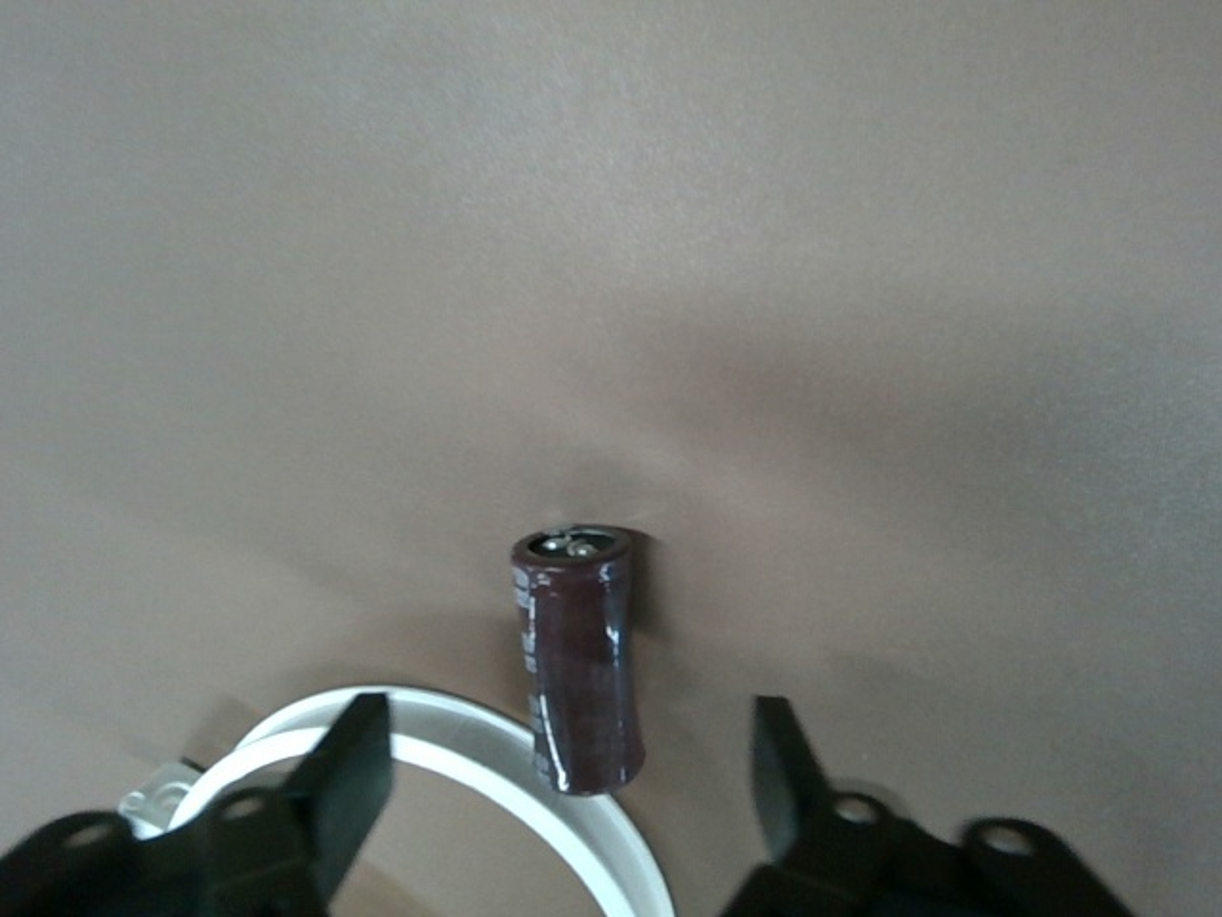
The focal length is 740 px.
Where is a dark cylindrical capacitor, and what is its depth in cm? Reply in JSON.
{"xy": [575, 568], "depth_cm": 17.3}
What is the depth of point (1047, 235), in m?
0.155
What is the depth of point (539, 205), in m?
0.178
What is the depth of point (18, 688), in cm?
25.7
